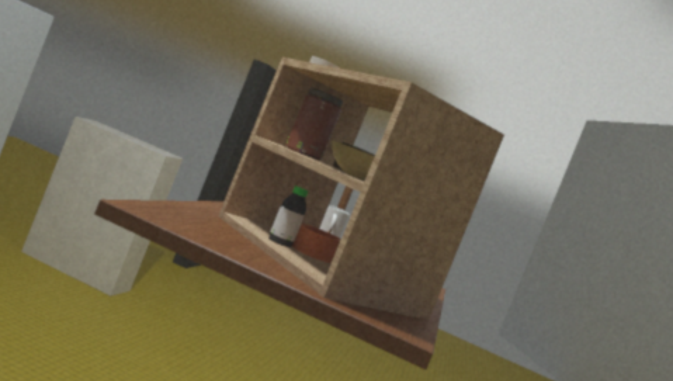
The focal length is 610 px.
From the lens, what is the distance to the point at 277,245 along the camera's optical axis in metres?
1.204

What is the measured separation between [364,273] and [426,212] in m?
0.157

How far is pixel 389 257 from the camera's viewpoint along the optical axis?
1.058m

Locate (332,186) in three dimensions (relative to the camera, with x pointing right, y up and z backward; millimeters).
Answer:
(-10, 10, -1479)

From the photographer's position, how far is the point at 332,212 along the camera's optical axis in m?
1.616

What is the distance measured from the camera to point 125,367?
2533 mm

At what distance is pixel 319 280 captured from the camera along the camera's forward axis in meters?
1.041

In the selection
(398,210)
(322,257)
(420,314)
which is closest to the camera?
(398,210)

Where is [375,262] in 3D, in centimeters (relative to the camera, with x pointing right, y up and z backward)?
(6.8, -12.3, -104.2)

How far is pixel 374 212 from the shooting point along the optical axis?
3.314 feet

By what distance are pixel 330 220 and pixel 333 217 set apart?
0.097 feet

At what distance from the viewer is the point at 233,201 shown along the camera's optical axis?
4.404ft

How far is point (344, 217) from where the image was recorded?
1.631 meters

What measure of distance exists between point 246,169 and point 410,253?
446mm

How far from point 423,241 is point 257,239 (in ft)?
1.081

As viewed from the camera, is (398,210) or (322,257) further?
(322,257)

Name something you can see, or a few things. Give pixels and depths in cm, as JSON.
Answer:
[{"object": "jar", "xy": [315, 124], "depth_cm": 127.9}, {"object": "bottle", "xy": [290, 218], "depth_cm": 121.2}]
